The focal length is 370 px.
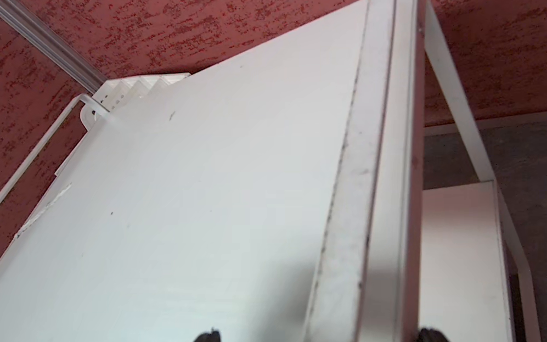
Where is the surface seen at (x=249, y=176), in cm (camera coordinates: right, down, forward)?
(-0.9, 0.2, 14.8)

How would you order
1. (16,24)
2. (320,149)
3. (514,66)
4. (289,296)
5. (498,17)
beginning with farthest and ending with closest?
(16,24), (514,66), (498,17), (320,149), (289,296)

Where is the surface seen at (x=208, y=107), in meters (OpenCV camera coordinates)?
(-0.036, -0.035, 0.216)

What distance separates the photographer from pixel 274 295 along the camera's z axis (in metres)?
0.111

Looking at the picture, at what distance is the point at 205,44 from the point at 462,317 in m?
0.541

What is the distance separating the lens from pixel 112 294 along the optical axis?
16.5cm

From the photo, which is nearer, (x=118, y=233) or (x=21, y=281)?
(x=118, y=233)

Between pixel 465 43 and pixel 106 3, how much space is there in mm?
569

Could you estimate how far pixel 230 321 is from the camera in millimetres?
115

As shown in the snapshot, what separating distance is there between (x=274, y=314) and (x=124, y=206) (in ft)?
0.422

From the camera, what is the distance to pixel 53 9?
706 mm

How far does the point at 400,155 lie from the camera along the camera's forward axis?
0.096 metres

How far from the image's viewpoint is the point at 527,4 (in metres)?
0.371

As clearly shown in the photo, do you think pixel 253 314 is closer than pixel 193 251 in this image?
Yes

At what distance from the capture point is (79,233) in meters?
0.225

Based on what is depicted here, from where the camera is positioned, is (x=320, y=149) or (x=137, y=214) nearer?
(x=320, y=149)

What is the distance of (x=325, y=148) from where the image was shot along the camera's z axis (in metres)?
0.128

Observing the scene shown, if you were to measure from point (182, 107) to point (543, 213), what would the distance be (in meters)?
0.403

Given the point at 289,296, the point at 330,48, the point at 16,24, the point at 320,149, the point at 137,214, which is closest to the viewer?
the point at 289,296

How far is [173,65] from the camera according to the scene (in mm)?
708

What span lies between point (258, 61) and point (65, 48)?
726mm

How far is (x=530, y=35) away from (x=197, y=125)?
0.414 metres

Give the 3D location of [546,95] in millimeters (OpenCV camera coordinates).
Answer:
(368, -94, 454)
